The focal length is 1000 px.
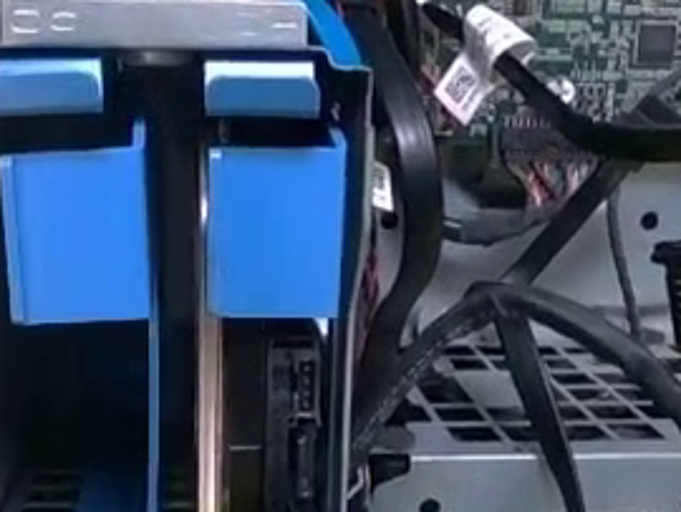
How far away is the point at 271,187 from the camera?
0.148 metres

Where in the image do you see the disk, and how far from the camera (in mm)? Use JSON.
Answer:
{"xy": [243, 437], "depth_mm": 162}

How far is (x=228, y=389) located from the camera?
160 millimetres

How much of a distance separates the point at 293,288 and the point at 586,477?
111mm

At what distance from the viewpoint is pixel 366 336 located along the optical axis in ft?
0.666

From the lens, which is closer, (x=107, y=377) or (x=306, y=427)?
(x=306, y=427)

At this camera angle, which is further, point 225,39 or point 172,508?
point 172,508

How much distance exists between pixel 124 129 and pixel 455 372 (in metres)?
0.157

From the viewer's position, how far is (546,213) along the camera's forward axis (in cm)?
29.2

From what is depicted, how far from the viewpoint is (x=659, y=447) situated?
0.781ft

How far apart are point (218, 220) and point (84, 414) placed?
0.536 feet

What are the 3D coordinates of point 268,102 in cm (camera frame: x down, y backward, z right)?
(-2.2, -14.3, -1.1)

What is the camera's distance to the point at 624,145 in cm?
17.3

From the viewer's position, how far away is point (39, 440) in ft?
0.897

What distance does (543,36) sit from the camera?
0.950 ft

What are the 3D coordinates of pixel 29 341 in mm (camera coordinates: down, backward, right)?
(23, -255, -82)

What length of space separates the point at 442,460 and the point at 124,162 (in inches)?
4.50
